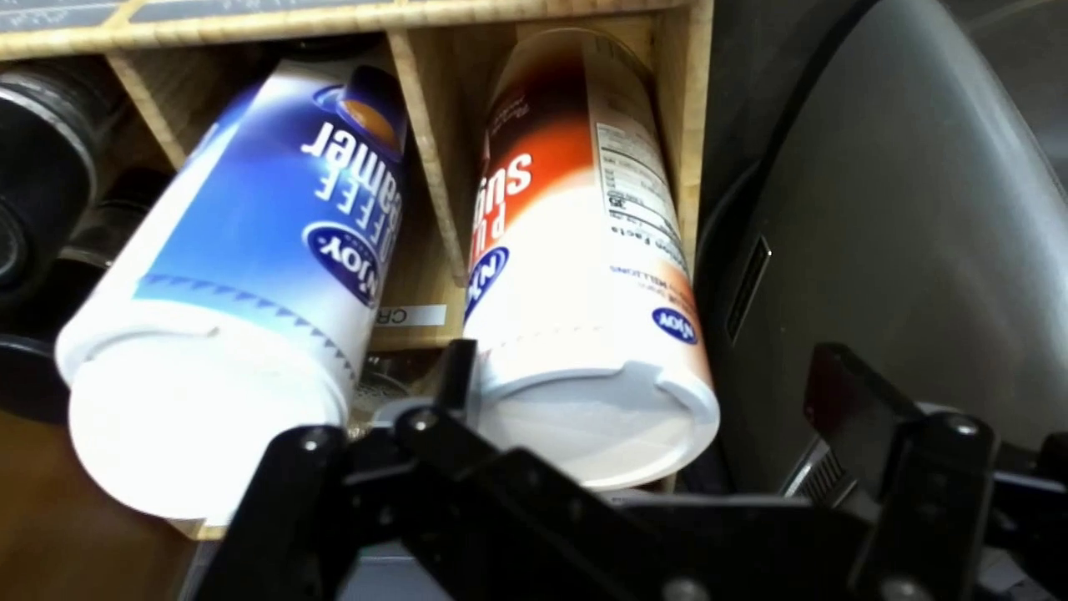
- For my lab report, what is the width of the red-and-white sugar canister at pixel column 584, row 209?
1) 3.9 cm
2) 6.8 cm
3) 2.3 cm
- 2) 6.8 cm
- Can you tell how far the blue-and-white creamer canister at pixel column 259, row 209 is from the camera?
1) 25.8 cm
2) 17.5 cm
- 2) 17.5 cm
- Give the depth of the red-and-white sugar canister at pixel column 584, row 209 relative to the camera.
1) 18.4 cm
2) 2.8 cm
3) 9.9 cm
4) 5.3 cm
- 1) 18.4 cm
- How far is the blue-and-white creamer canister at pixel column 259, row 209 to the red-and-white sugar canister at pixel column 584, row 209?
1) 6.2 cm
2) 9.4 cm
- 2) 9.4 cm
